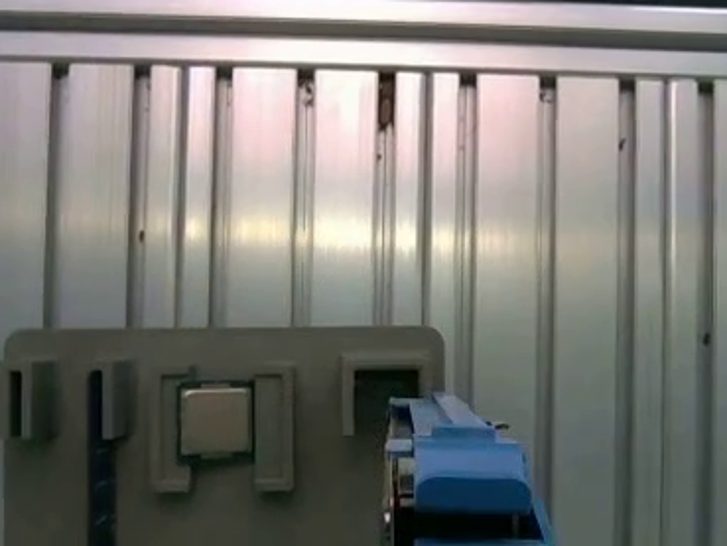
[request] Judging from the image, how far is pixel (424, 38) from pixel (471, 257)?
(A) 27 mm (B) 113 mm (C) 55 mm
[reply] (B)
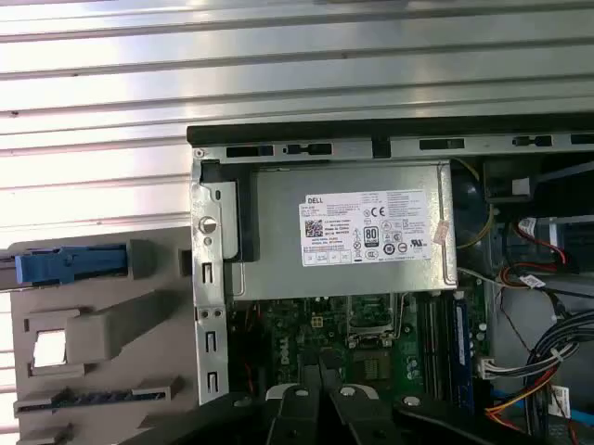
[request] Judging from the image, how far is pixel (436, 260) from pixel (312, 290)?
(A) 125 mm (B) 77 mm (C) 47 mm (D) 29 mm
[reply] (B)
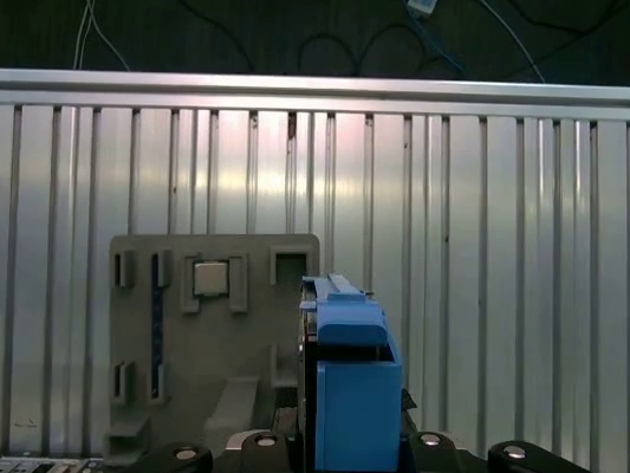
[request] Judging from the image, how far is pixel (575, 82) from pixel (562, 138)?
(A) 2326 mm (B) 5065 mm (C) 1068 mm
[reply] (C)
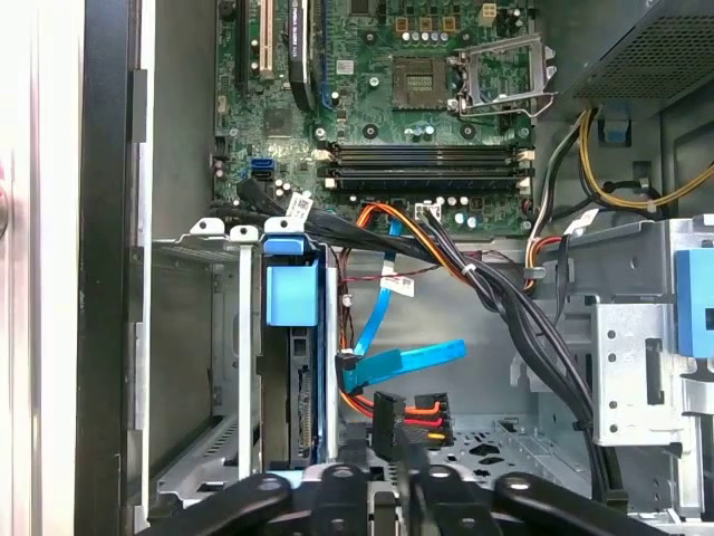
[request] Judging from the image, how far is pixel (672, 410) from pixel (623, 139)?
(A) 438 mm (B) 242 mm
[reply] (B)
